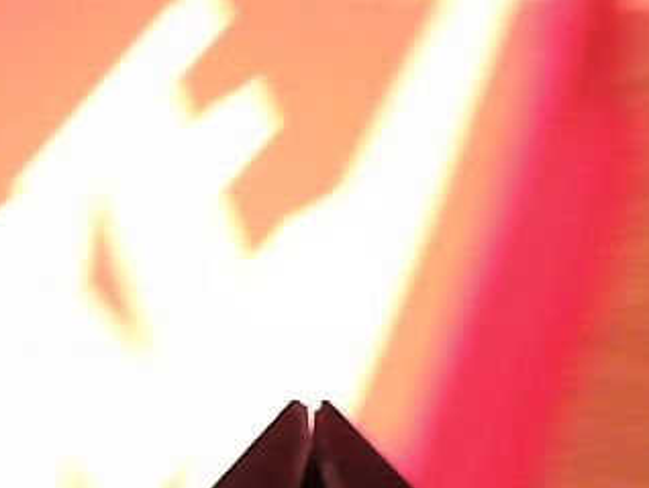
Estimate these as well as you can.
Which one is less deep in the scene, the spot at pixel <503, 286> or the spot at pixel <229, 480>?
The spot at pixel <229, 480>.
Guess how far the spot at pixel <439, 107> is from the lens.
Approximately 0.207 m.
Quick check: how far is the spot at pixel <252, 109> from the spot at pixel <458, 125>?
Approximately 0.057 m.
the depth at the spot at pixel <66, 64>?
Approximately 0.277 m.
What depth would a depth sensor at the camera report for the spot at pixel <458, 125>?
Approximately 0.203 m.
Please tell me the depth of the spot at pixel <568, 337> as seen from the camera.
Approximately 0.275 m.
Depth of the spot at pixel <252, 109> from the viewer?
Approximately 0.234 m.
